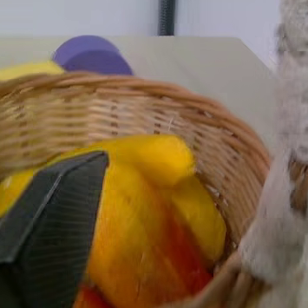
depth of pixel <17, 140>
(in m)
0.241 metres
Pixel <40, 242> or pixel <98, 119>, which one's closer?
pixel <40, 242>
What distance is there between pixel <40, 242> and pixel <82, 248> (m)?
0.020 metres
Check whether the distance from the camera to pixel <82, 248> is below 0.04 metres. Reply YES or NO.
NO
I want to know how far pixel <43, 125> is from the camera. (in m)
0.244 metres
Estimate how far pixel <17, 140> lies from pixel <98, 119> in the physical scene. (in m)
0.055 metres
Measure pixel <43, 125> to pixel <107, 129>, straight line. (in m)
0.042 metres
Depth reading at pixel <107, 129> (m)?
0.248 metres
